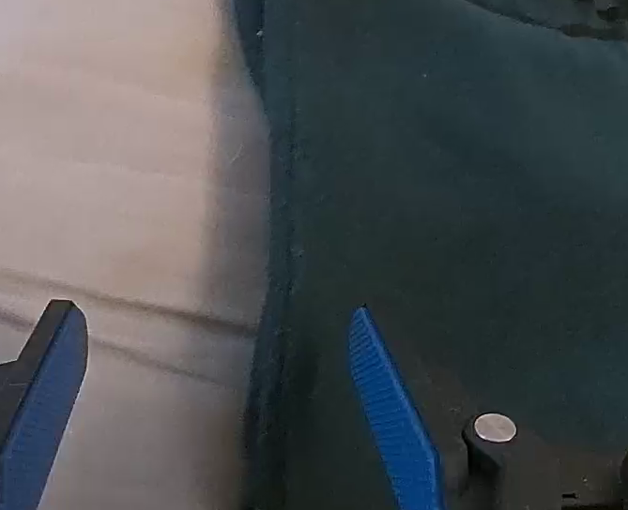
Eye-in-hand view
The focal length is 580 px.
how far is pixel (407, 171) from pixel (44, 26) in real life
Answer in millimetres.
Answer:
It's about 157 millimeters.
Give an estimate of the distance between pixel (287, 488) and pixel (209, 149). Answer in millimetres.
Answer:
Approximately 119 millimeters.
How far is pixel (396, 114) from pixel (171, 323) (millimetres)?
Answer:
My estimate is 108 millimeters.
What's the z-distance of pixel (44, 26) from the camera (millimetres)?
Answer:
Its depth is about 207 millimeters.
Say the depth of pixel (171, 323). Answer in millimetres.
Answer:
164 millimeters from the camera.
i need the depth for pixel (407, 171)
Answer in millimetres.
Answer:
Estimated at 193 millimeters.
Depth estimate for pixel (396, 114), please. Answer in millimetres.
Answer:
204 millimeters.
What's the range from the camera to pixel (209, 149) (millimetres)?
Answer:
198 millimeters or so.
